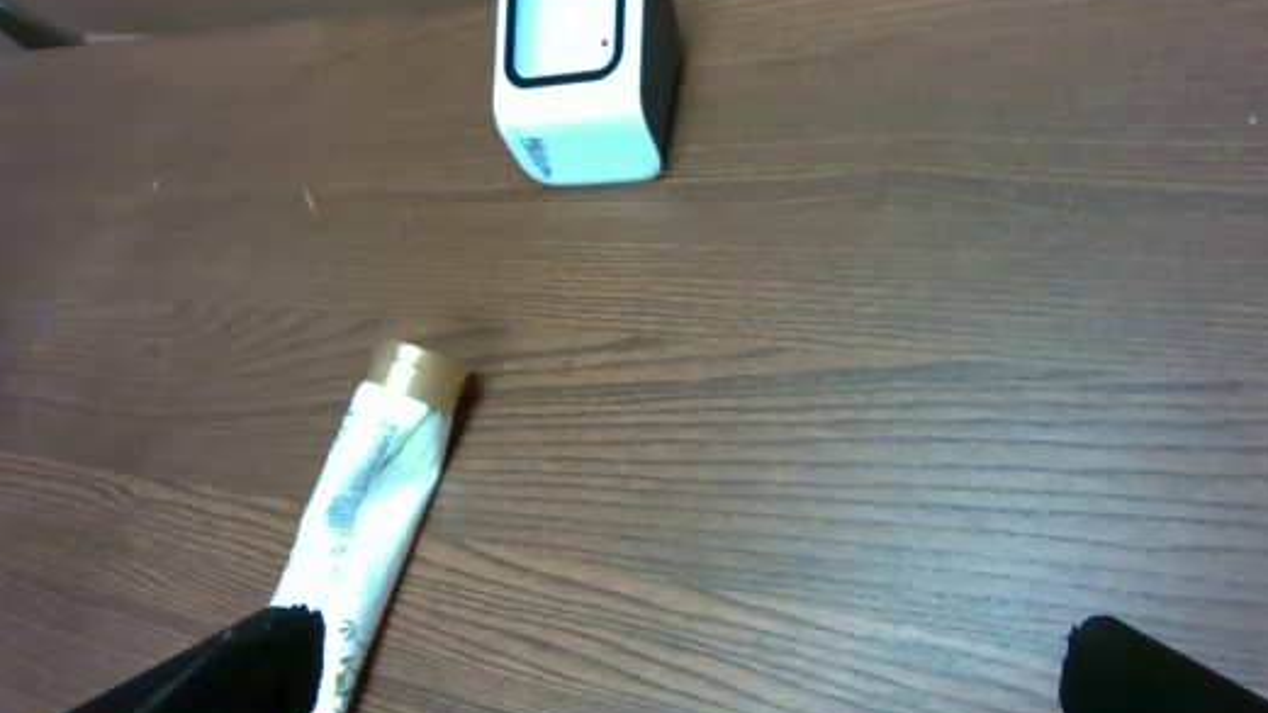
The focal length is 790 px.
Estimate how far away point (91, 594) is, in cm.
48.4
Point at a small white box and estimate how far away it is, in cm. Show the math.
Location: (587, 54)
Edges: (497, 57), (677, 57)
Apparent size = 677 - 497 = 180 px
Actual size ~ 10.2 cm
Distance from the camera = focal length * actual size / apparent size = 790 * 10.2 / 180 = 44.8 cm
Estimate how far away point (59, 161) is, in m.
0.68
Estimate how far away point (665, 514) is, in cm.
38.2
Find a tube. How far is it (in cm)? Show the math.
Location: (383, 468)
Edges: (298, 535), (398, 573)
Apparent size = sqrt((398 - 298)**2 + (573 - 535)**2) = 107 px
Actual size ~ 5.6 cm
Distance from the camera = focal length * actual size / apparent size = 790 * 5.6 / 107 = 41.3 cm
